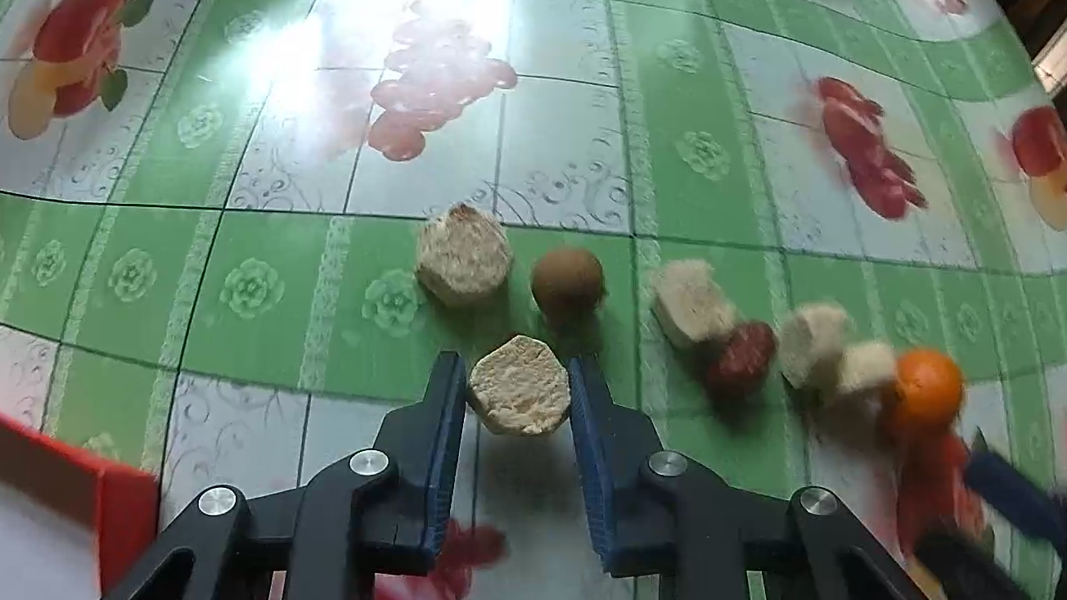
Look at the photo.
Would the right arm have the shorter reach to the orange at (927, 394), if arms stood at the photo's left and right edges? Return JSON. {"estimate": "yes"}
If the white chunk at (518, 382) were slid straight toward the orange at (927, 394), would it move right or left across the image? Return JSON. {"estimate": "right"}
